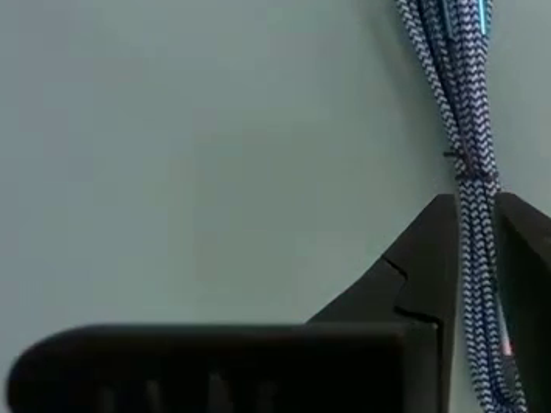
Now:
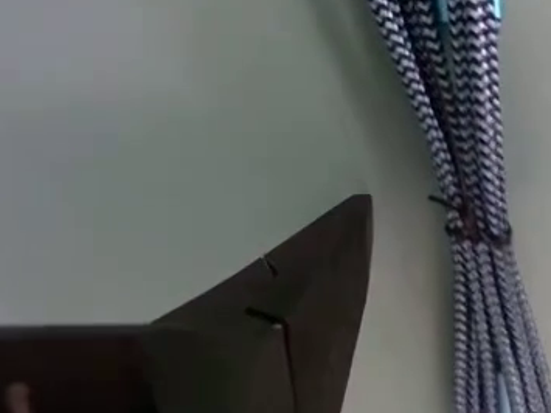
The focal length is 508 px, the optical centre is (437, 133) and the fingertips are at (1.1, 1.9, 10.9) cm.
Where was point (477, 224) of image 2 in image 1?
[474, 166]
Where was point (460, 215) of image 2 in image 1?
[463, 161]
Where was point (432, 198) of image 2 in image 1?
[445, 154]
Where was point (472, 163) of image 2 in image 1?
[469, 124]
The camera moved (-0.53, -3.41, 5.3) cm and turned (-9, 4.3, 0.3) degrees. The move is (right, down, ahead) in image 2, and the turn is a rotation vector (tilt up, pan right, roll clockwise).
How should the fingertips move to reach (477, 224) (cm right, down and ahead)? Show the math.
In image 1: (474, 166)
Lens distortion: small
Corrected for the turn = (474, 166) rotated by (9, -4.3, -0.3) degrees = (436, 86)
Shift in y = 86 - 224 = -138 px
Pixels from centre = 86 - 133 = -47 px
Depth = (focal length * move down - pixels from centre * move ahead) / shift = (508 * (-3.41) - (-47) * 5.3) / (-138) = (-1732.28 - (-249.1)) / (-138) = -1483.18 / (-138) = 10.7 cm
Right of the camera = (x - centre x) * depth / focal length = (477 - 437) * 10.7 / 508 = 0.8 cm
Down from the camera = (y - centre y) * depth / focal length = (224 - 133) * 10.7 / 508 = 1.9 cm
Offset = (right, down, depth) - fingertips = (0.8, 1.9, 10.7) - (1.1, 1.9, 10.9) = (-0.3, 0.0, -0.2) cm
Would closing now pinch that exact spot? yes
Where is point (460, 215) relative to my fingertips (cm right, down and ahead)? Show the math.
In image 1: (463, 161)
Lens distortion: small
Corrected for the turn = (463, 161) rotated by (9, -4.3, -0.3) degrees = (425, 81)
Shift in y = 81 - 215 = -134 px
Pixels from centre = 81 - 133 = -52 px
Depth = (focal length * move down - pixels from centre * move ahead) / shift = (508 * (-3.41) - (-52) * 5.3) / (-134) = (-1732.28 - (-275.6)) / (-134) = -1456.68 / (-134) = 10.9 cm
Right of the camera = (x - centre x) * depth / focal length = (460 - 437) * 10.9 / 508 = 0.5 cm
Down from the camera = (y - centre y) * depth / focal length = (215 - 133) * 10.9 / 508 = 1.8 cm
Offset = (right, down, depth) - fingertips = (0.5, 1.8, 10.9) - (1.1, 1.9, 10.9) = (-0.6, -0.1, 0.0) cm
Would closing now pinch that exact spot? yes
